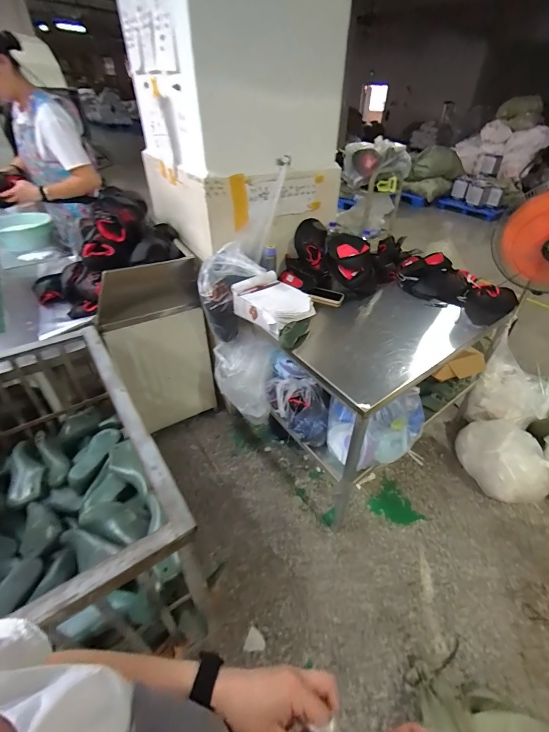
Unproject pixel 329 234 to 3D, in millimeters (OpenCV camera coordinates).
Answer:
(275, -648, 1533)

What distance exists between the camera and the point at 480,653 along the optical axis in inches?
44.23

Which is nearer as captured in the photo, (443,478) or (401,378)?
(401,378)

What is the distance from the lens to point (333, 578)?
130.1cm

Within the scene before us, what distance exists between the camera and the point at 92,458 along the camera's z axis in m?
1.078

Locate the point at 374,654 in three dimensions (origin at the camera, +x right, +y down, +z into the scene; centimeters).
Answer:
(34.7, 96.3, 115.2)

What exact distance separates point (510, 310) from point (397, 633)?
4.306 feet

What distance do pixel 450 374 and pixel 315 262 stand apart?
782mm

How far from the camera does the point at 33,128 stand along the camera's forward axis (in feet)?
4.955

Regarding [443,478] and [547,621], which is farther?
[443,478]

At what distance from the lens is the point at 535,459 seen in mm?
1417

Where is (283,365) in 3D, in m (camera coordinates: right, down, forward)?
(0.047, -0.011, 1.327)

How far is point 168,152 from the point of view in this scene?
1315 millimetres

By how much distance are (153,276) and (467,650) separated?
5.967 feet

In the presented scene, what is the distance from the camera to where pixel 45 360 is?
1147 mm

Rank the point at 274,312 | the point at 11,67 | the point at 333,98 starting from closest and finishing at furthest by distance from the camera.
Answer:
the point at 274,312 < the point at 333,98 < the point at 11,67

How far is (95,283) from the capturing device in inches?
49.93

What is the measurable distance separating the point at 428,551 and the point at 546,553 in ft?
1.671

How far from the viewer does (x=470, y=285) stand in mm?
1349

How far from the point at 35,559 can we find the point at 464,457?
1.633m

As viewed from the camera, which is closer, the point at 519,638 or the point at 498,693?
the point at 498,693

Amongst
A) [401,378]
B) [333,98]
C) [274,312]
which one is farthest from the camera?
[333,98]

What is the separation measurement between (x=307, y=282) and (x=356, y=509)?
1.050m
